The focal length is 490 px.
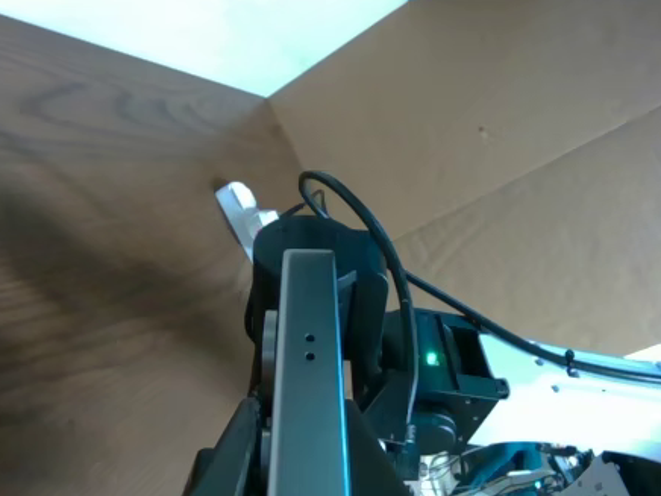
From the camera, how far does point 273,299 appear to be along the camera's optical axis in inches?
9.26

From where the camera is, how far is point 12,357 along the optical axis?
323 millimetres

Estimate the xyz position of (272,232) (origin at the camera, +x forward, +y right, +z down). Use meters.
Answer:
(0.253, -0.030, -0.008)

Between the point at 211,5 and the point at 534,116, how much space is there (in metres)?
0.62

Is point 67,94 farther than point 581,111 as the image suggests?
No

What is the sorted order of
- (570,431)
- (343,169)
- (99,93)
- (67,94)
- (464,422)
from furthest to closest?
(343,169) > (99,93) > (67,94) > (570,431) > (464,422)

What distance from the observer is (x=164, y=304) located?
487 mm

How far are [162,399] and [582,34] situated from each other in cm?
91.6

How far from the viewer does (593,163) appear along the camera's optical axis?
0.93m

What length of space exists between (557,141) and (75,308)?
87.3cm

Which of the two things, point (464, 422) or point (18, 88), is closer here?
point (464, 422)

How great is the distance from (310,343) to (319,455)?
0.02 metres

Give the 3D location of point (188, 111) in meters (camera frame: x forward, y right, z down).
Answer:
(0.736, -0.214, -0.206)

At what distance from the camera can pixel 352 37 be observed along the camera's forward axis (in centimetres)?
102.5

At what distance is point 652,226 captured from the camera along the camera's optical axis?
91.5 centimetres

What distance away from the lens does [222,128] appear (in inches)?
32.13

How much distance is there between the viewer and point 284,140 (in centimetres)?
107.8

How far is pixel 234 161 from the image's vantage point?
0.80 m

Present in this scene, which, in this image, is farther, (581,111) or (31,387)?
(581,111)

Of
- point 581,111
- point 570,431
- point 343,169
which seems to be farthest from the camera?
point 343,169

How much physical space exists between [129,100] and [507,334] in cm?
51.9

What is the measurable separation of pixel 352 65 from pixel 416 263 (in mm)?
436

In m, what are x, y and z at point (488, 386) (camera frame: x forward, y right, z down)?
(0.278, 0.088, 0.077)
